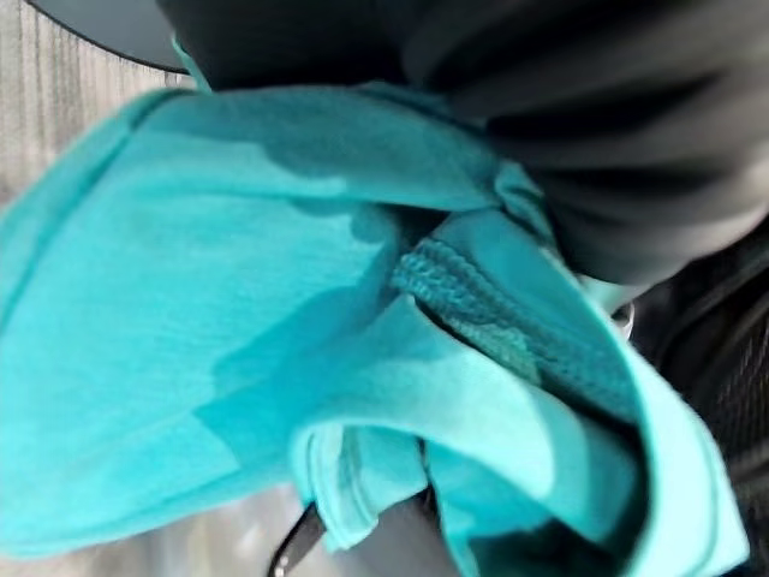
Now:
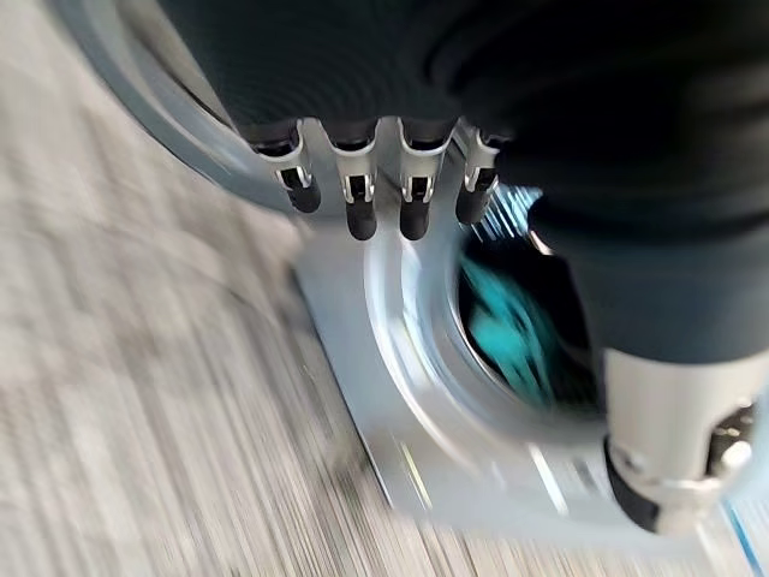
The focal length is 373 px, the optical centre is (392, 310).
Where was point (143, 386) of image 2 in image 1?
out of view
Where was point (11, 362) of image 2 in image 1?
out of view
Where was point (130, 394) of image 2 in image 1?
out of view
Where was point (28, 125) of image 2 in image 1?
out of view
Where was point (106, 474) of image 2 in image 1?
out of view
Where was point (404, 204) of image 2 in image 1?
moved
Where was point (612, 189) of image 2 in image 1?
on the gripper
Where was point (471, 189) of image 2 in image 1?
moved
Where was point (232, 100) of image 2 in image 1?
on the gripper
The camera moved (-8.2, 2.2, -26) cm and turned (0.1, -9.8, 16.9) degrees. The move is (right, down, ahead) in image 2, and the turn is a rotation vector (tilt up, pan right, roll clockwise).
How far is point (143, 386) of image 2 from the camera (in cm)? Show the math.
Match in image 1: out of view, so can't triangulate
Depth ≈ 54.0 cm
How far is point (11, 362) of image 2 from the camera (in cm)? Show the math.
Match in image 1: out of view, so can't triangulate
Depth ≈ 46.2 cm
